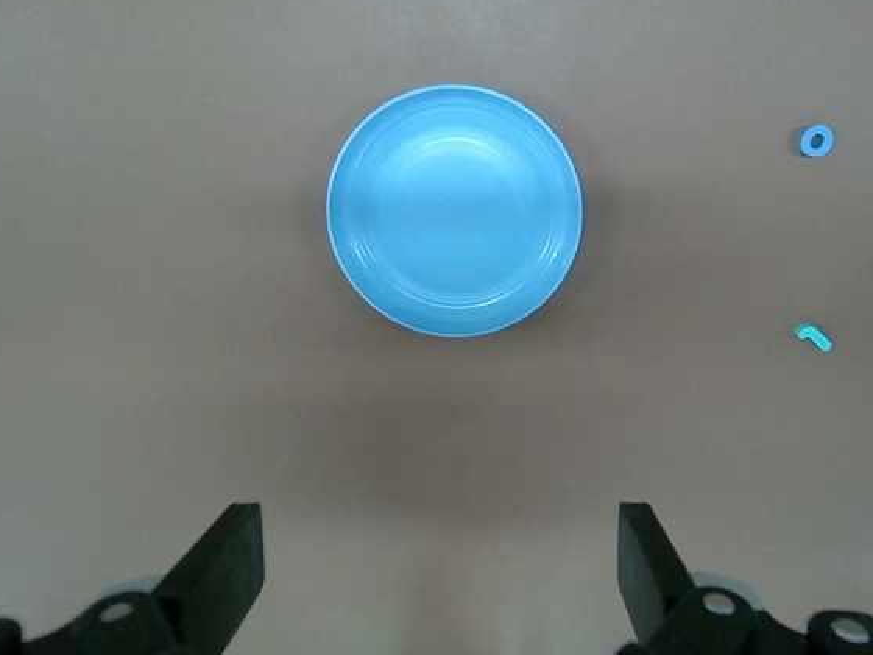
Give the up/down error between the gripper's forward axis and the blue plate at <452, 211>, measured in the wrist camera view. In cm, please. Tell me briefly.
Offset is 9 centimeters up.
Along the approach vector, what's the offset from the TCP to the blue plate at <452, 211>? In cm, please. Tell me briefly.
Something like 33 centimeters.
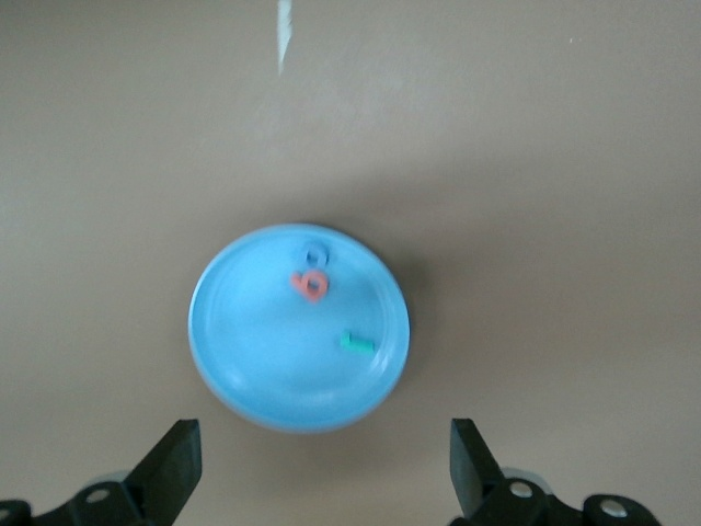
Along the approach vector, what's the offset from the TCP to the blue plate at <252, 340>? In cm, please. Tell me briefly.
Something like 24 centimeters.
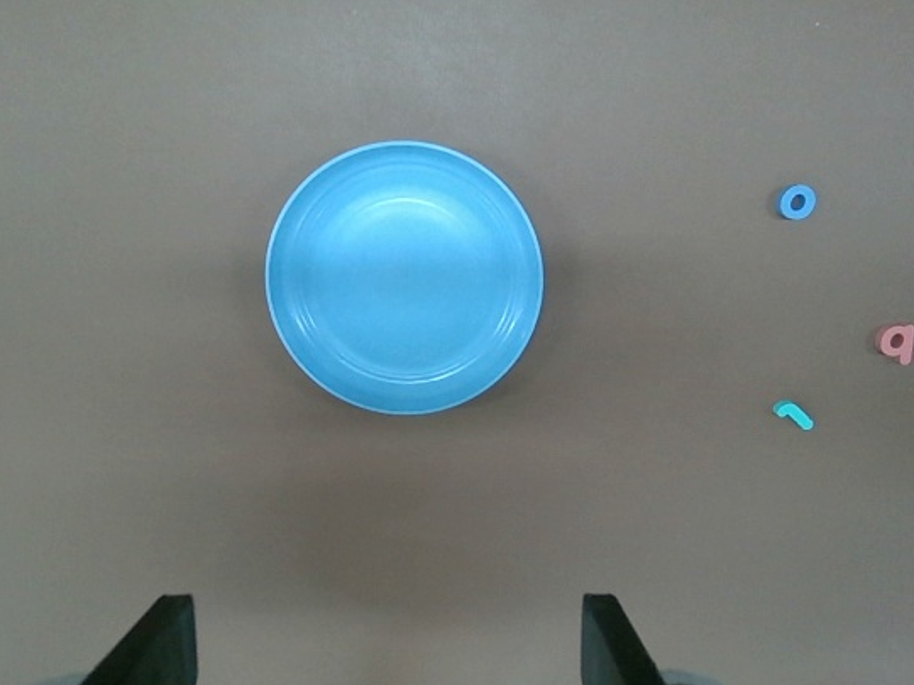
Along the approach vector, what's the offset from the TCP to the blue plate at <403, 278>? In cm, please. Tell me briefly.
Something like 33 centimeters.
